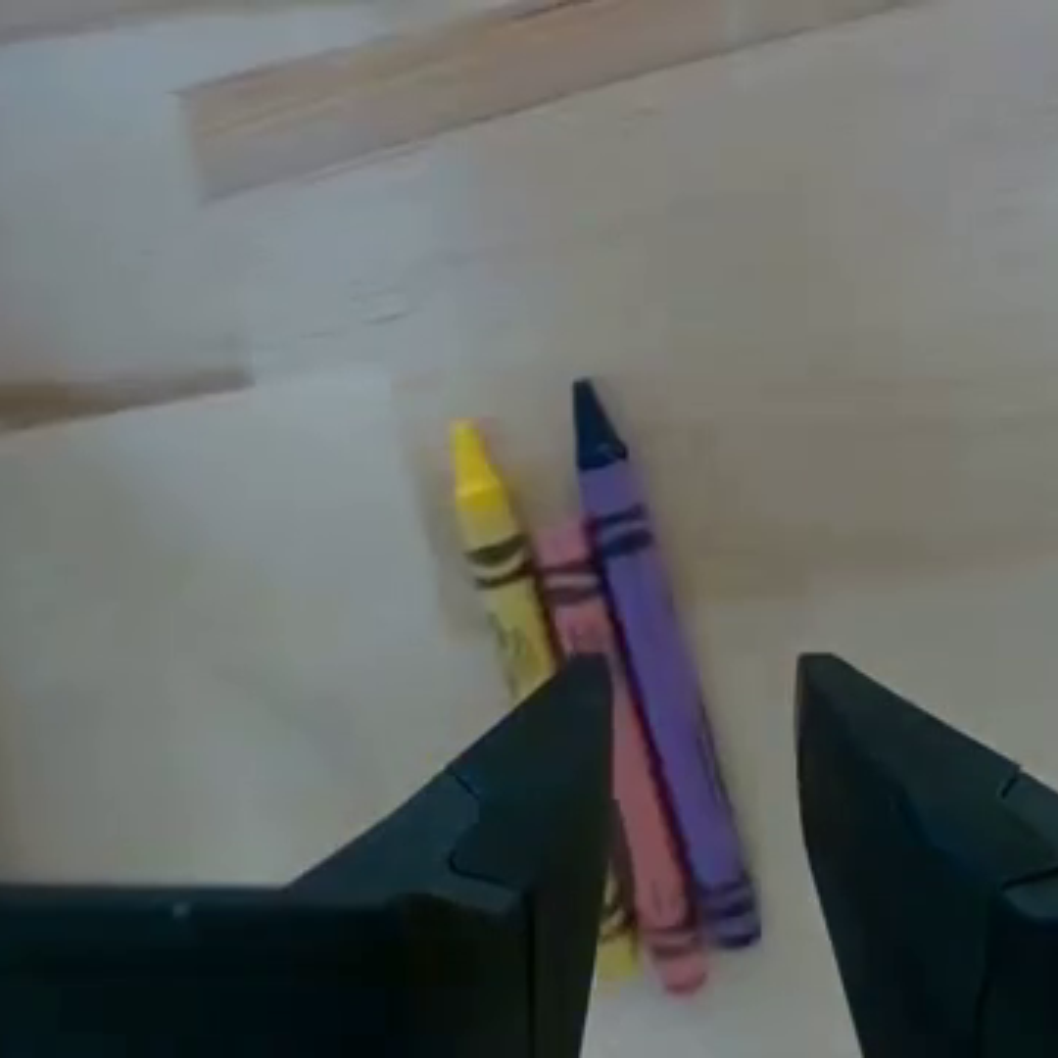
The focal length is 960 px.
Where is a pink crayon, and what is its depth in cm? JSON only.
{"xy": [571, 583], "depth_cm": 14.8}
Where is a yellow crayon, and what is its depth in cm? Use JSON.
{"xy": [486, 512], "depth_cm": 14.7}
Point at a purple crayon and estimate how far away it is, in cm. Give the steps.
Pixel: (662, 665)
Edges: (579, 380), (741, 945)
Apparent size = √((741 − 579)² + (945 − 380)²) = 588 px
Physical size ≈ 9.5 cm
Depth = focal length × physical size ÷ apparent size = 960 × 9.5 ÷ 588 = 15.5 cm
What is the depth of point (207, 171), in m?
0.145
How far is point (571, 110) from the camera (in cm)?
13.4
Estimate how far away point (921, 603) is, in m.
0.144
